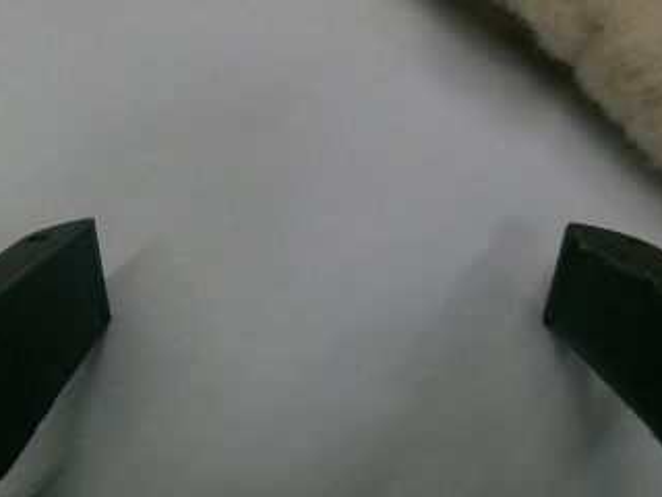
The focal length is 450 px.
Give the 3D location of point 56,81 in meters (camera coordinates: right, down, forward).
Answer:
(-0.073, -0.045, 0.113)

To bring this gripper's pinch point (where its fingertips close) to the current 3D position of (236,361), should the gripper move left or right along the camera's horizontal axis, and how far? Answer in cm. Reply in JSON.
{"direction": "left", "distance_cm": 2.1}

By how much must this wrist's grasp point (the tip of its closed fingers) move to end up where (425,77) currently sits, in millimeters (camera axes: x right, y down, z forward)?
(24, -53, 11)

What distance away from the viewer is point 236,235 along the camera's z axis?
10.0 centimetres

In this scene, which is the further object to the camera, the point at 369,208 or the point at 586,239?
the point at 369,208

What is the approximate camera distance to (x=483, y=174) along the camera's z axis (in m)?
0.112

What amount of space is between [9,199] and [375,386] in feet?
0.306

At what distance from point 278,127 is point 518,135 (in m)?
0.061

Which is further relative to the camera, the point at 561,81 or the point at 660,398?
the point at 561,81

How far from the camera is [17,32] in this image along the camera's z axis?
11.9cm

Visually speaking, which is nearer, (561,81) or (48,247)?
(48,247)

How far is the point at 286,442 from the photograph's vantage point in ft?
0.276

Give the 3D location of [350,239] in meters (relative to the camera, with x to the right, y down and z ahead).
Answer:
(0.004, -0.002, 0.102)

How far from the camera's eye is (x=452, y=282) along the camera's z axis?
0.327 feet

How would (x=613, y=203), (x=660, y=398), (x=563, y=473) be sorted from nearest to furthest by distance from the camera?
(x=660, y=398)
(x=563, y=473)
(x=613, y=203)

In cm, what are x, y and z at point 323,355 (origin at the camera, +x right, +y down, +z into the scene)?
(-0.2, 2.2, 9.1)

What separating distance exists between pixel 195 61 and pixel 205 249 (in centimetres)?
5.7

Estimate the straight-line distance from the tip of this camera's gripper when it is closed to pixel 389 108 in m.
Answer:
0.045

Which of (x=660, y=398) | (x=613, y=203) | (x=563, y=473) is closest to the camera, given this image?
(x=660, y=398)

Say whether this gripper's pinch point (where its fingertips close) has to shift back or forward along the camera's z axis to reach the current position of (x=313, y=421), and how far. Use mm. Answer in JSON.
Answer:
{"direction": "back", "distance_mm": 27}

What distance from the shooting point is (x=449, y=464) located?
0.085 m

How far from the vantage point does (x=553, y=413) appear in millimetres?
91

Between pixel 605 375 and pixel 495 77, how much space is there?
0.084 meters

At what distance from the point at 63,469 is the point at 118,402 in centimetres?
1.4

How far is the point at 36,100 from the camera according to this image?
11.0cm

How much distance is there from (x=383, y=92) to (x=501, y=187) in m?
0.039

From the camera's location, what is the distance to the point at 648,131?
0.113 metres
